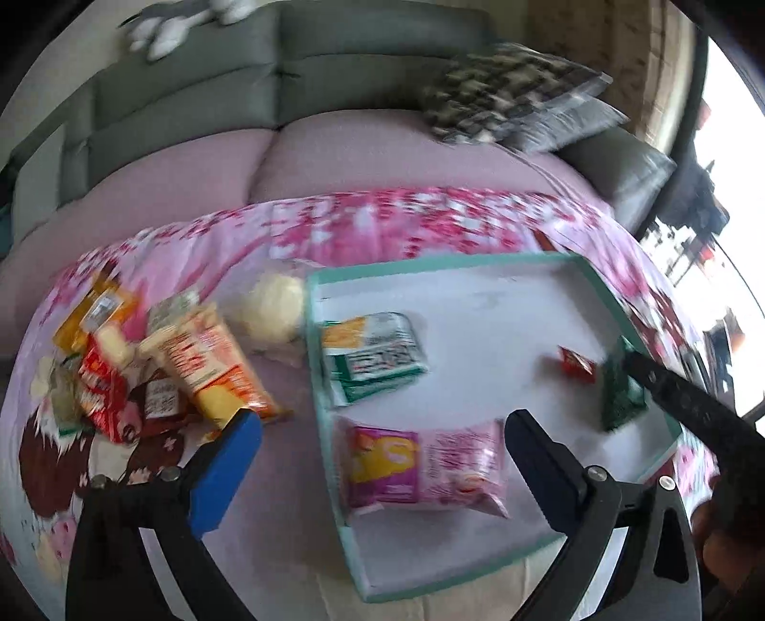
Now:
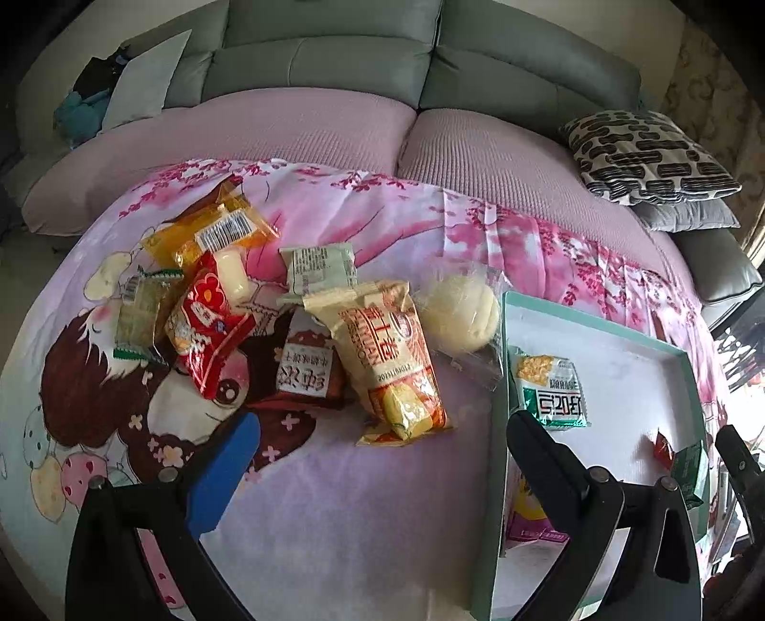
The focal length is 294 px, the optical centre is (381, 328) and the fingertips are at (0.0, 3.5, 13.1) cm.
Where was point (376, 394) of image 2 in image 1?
[195, 400]
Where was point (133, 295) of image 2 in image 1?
[56, 384]
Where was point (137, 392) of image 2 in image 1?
[79, 457]
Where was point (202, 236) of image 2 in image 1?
[84, 322]
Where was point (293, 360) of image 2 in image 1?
[153, 394]
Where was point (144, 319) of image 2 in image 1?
[66, 399]
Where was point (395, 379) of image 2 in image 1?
[206, 384]
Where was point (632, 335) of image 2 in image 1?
[494, 260]
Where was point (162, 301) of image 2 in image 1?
[72, 381]
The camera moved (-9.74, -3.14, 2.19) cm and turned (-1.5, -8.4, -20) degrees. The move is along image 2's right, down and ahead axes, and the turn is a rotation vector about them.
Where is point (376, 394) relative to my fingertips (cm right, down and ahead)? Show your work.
In image 1: (195, 400)
Lens distortion: too large to triangulate
Depth by eye: about 14.9 cm
Right of the camera = (x - centre x) * depth / focal length = (376 - 381) * 14.9 / 294 = -0.3 cm
Down from the camera = (y - centre y) * depth / focal length = (394 - 328) * 14.9 / 294 = 3.3 cm
From the fingertips = (right, down, depth) - fingertips = (-0.3, 3.3, 14.9) - (0.0, 3.5, 13.1) = (-0.3, -0.2, 1.8) cm
Between the fingers? no
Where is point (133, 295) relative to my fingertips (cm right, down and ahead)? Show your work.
In image 1: (56, 384)
Lens distortion: too large to triangulate
Depth by eye: about 16.5 cm
Right of the camera: about -19.1 cm
Down from the camera: about -2.5 cm
From the fingertips = (right, down, depth) - fingertips = (-19.1, -2.5, 16.5) - (0.0, 3.5, 13.1) = (-19.1, -6.0, 3.4) cm
Between the fingers? no
